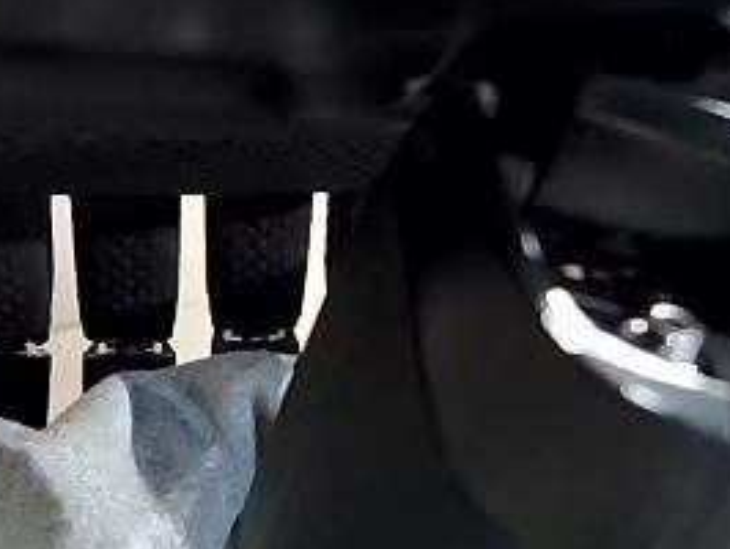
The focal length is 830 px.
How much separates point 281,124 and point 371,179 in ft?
0.043

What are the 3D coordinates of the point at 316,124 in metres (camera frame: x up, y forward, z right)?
(0.014, 0.078, -0.005)

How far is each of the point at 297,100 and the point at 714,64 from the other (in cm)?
3.1

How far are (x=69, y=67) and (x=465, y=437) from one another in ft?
0.146

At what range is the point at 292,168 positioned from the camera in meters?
0.093

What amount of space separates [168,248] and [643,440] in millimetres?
86

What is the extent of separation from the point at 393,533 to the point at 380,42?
42mm

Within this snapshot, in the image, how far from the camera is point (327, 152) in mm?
89

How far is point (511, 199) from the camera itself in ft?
0.220

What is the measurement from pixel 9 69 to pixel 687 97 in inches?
2.12

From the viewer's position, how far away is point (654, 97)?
6.6 cm

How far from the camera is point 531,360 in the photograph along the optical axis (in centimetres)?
6.4

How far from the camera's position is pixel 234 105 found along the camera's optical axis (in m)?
0.071

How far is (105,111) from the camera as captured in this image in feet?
0.233

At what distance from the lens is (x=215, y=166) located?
9.2cm

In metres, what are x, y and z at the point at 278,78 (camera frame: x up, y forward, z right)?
(0.016, 0.067, -0.007)

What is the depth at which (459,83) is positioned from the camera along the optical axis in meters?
0.069

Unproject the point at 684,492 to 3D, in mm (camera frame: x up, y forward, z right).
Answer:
(-15, 64, 22)
